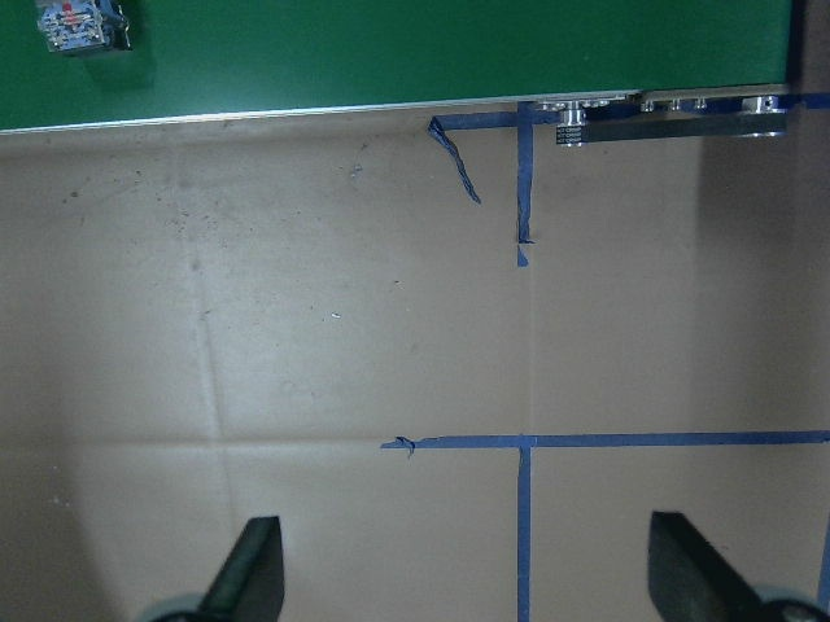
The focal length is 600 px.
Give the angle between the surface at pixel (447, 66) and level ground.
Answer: about 4 deg
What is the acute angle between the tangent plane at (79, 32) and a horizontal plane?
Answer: about 9 deg
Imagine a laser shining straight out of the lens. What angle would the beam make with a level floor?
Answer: about 75 deg
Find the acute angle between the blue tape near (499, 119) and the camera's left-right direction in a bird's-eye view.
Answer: about 3 deg
